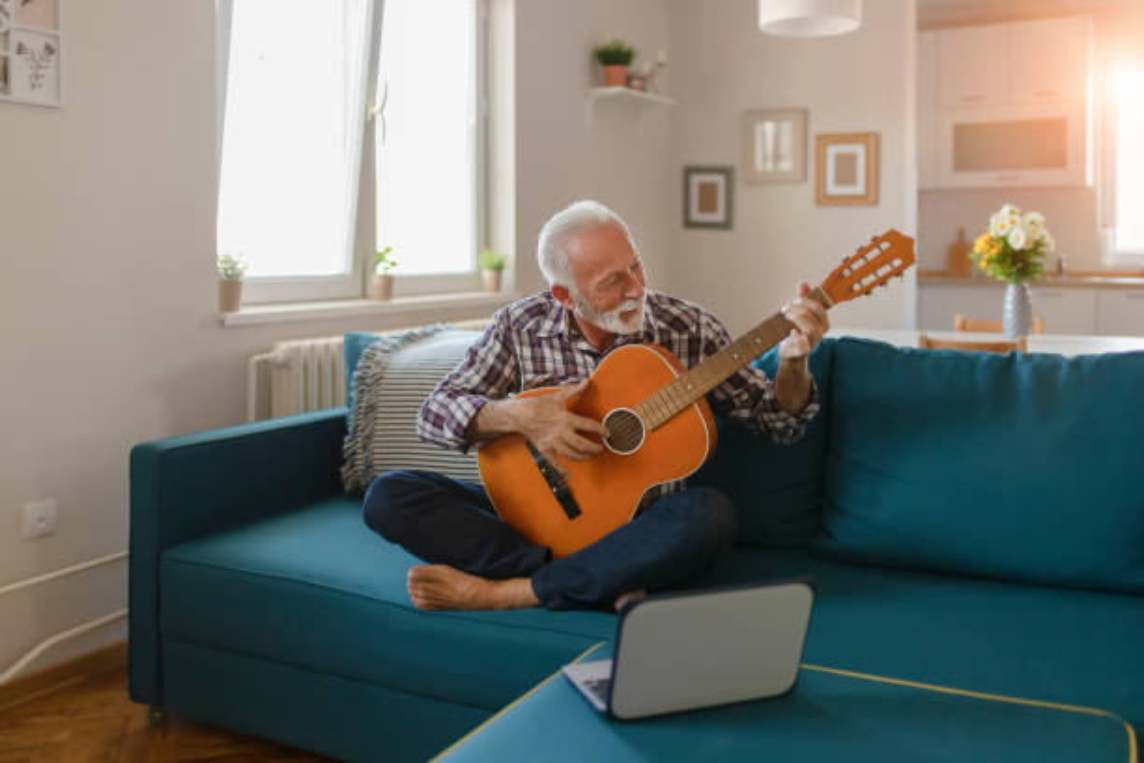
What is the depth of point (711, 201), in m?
5.797
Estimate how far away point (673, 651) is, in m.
1.249
